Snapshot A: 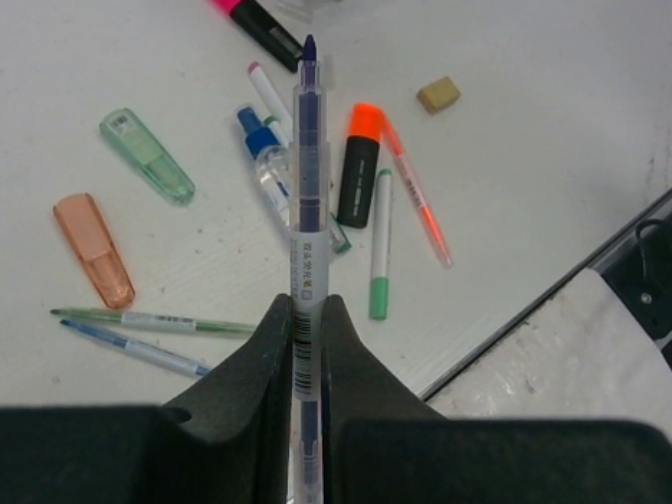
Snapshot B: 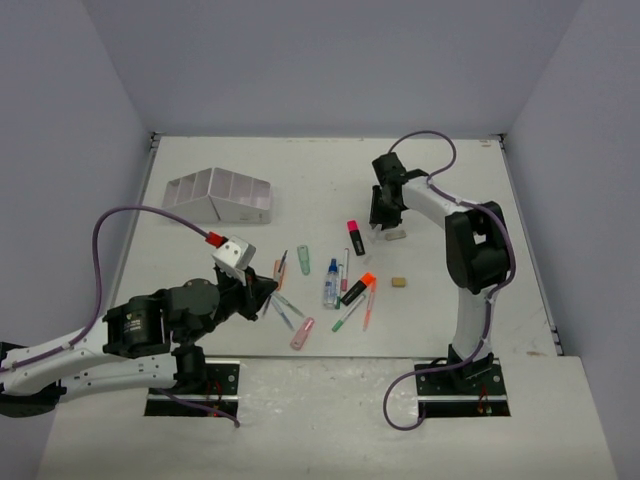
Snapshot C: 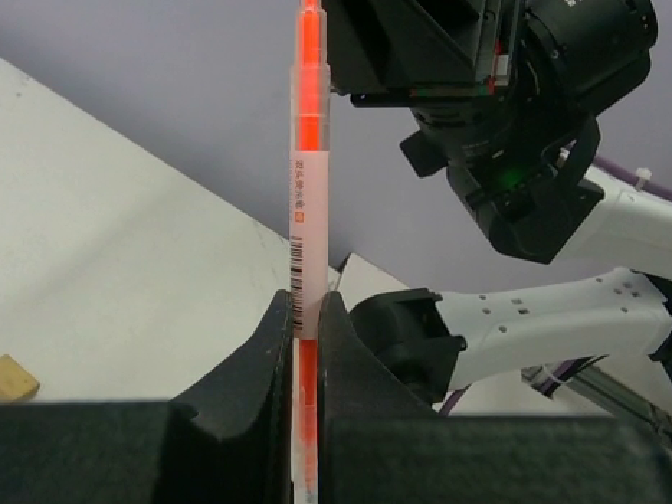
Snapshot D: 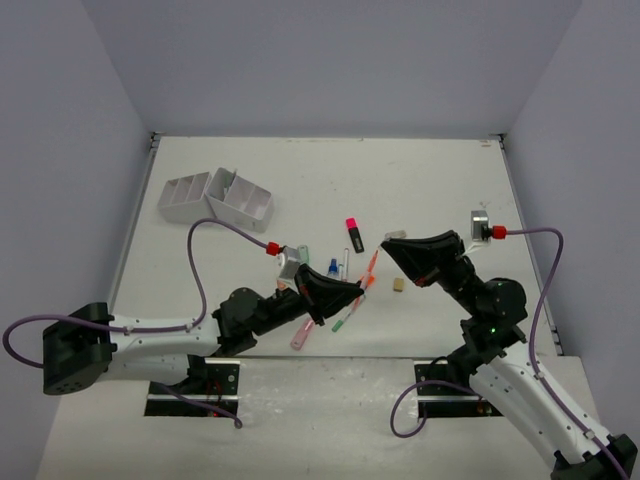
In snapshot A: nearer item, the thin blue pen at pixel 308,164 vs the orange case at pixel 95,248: The thin blue pen
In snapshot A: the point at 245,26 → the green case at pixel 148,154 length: 14.4 cm
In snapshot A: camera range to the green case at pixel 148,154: 40.3 cm
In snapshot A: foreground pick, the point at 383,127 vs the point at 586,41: The point at 383,127
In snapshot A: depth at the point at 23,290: 36.4 cm
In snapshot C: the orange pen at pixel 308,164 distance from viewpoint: 13.2 cm
